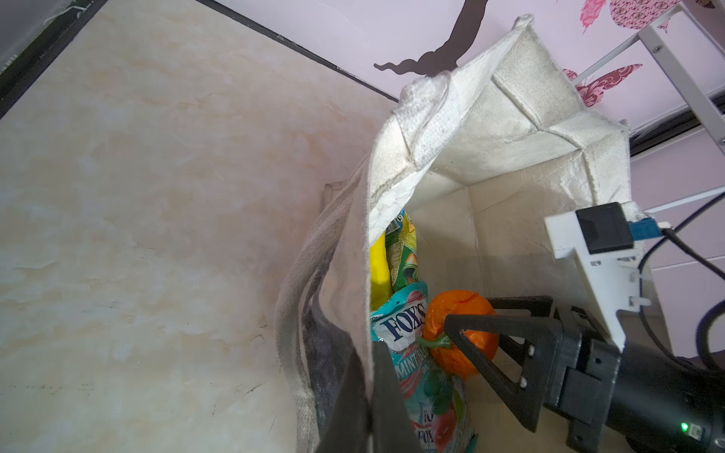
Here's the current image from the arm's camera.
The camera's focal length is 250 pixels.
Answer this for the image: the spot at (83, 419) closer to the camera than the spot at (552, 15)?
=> Yep
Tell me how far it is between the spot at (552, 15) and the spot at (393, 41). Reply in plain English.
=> It's about 299 mm.
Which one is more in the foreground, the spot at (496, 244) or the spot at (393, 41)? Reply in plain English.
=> The spot at (496, 244) is closer to the camera.
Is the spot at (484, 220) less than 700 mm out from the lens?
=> Yep
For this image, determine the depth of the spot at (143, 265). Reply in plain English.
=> The spot at (143, 265) sits about 265 mm away.
